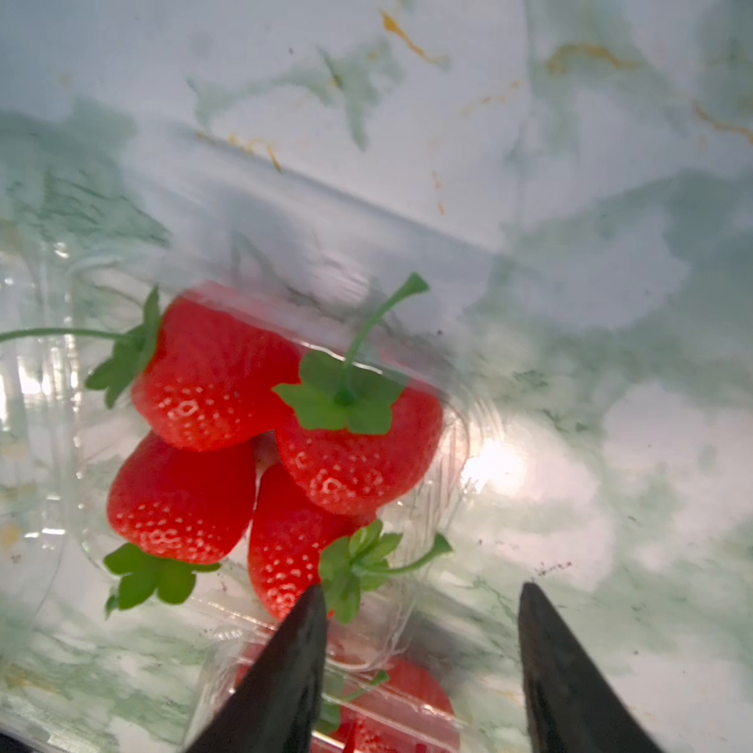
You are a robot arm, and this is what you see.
<question>What lateral offset separates the shiny red strawberry at pixel (180, 503) from the gripper's fingertips in millimetres? No need to be exact. Count left as positive.</question>
<answer>62</answer>
<question>How much should the hand move in the plane normal to the approach direction to point right at the container at pixel (414, 725) in millimetres? No need to be exact. Positive means left and up.</question>
<answer>[-1, -77]</answer>
<question>vertical offset, wrist-cam image, gripper line to the shiny red strawberry at pixel (180, 503)
I need it in millimetres. No need to be exact. Positive means up.</question>
<answer>8</answer>
<question>Moving forward 10 millimetres along where it's aimed, does the hand stay short of the shiny red strawberry at pixel (180, 503)?</question>
<answer>yes</answer>
<question>Along the gripper's forward direction, how far do the fingertips have left to the container at pixel (414, 725) in millimetres? No need to be exact.</question>
<answer>14</answer>
